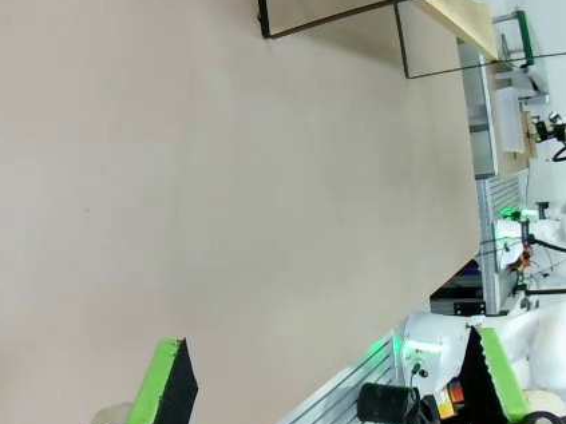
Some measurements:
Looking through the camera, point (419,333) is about 101.9 cm away.
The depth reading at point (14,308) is 25.2 cm.
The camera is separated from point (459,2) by 51.1 cm.
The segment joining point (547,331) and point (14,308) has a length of 91.7 cm.
